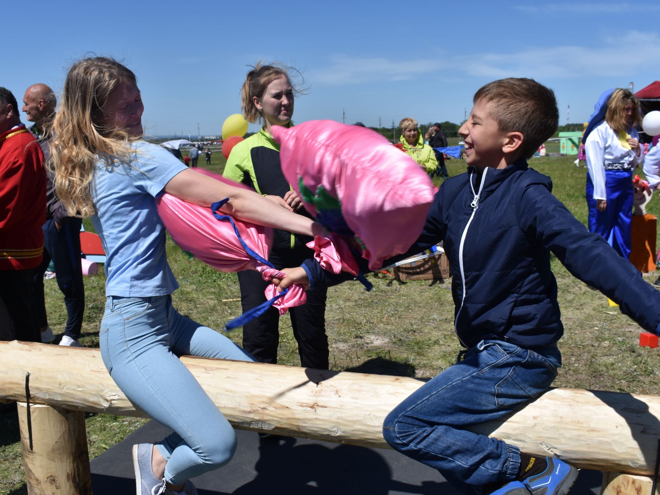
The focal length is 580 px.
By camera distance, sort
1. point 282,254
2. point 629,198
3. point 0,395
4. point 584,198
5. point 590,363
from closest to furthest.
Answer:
point 0,395 < point 282,254 < point 590,363 < point 629,198 < point 584,198

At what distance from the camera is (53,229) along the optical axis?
15.4 ft

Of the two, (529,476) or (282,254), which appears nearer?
(529,476)

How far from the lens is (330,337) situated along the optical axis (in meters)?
5.31

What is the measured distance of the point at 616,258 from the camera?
1616 millimetres

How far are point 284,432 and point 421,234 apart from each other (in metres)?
0.96

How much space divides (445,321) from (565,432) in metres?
3.66

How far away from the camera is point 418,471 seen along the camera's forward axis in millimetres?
3190

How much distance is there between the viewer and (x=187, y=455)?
2.08m

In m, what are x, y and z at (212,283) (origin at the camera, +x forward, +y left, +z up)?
(7.44, 1.51, -0.46)

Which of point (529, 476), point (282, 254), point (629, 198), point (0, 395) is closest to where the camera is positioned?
point (529, 476)

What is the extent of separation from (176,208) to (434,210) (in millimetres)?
948

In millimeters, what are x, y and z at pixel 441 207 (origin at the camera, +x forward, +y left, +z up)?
(2179, -417, 148)

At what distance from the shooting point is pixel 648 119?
787 cm

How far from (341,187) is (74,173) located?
0.99 meters

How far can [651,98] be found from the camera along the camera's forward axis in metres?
22.3

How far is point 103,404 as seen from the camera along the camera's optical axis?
97.1 inches

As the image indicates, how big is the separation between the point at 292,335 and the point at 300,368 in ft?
10.1

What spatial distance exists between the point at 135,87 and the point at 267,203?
67 cm

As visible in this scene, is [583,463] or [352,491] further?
[352,491]

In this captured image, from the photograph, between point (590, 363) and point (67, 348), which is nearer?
point (67, 348)

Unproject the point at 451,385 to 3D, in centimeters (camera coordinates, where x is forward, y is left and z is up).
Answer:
(197, -41, -47)

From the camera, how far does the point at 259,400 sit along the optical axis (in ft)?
7.50
